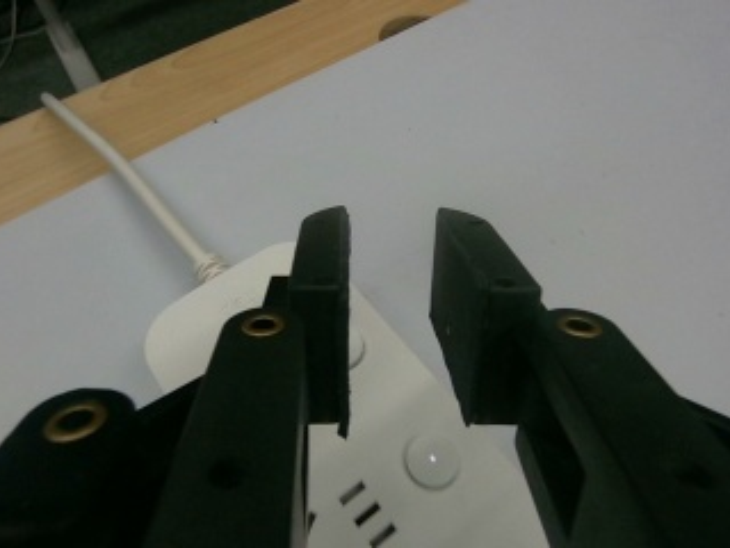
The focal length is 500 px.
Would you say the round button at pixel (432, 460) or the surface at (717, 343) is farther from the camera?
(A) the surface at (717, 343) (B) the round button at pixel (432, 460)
(A)
